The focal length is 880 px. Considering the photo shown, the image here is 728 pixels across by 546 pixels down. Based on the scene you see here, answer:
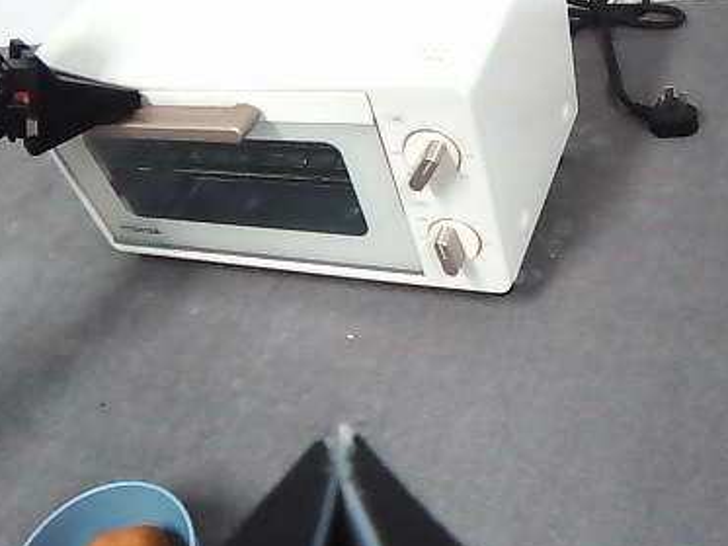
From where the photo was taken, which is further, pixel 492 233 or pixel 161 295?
pixel 161 295

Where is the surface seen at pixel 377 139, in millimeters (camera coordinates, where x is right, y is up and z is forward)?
(8, 82, 543)

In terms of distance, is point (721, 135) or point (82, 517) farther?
point (721, 135)

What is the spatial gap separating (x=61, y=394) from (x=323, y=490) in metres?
0.63

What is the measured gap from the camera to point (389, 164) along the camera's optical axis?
55.8 cm

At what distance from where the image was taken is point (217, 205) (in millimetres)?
669

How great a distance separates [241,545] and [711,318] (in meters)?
0.55

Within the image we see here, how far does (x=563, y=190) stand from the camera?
0.71m

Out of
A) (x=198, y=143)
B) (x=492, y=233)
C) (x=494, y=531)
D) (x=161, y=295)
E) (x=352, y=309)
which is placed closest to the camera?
(x=494, y=531)

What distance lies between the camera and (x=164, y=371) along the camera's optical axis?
26.86 inches

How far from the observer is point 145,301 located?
745 millimetres

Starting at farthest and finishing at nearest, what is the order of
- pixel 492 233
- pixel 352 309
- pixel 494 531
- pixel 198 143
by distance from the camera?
pixel 352 309
pixel 198 143
pixel 492 233
pixel 494 531

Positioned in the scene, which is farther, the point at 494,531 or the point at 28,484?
the point at 28,484

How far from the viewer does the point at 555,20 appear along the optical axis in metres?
0.63

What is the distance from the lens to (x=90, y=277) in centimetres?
78.7

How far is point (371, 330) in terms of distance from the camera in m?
0.66

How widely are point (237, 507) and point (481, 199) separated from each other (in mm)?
258

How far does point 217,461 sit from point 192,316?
14.8 cm

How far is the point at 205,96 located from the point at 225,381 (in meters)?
0.22

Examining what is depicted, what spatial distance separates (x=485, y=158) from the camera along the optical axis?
0.53 metres

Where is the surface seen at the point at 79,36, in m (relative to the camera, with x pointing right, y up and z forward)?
(-0.213, 0.177, 0.658)

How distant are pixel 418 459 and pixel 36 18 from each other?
32.22 inches

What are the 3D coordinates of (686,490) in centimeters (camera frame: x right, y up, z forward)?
(18.5, -12.6, 51.1)
